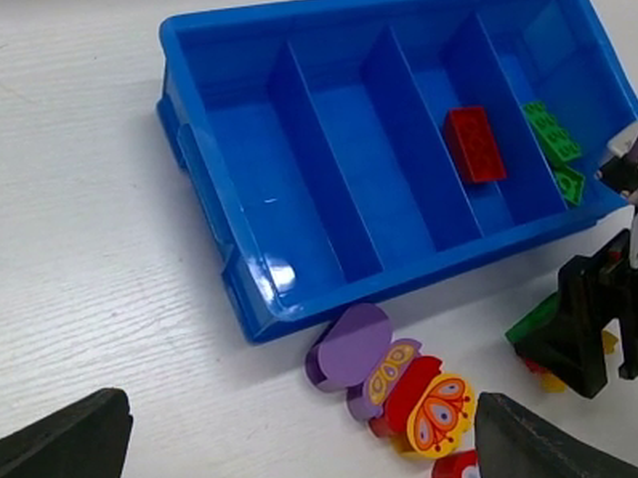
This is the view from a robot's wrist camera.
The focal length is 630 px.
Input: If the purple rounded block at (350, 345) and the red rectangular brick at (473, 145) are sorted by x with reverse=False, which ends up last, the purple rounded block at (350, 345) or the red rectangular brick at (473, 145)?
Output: the red rectangular brick
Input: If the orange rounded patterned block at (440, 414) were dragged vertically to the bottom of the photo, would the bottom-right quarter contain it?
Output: yes
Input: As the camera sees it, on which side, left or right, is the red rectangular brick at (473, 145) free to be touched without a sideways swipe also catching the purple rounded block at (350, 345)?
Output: right
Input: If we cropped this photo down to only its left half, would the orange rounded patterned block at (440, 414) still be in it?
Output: no
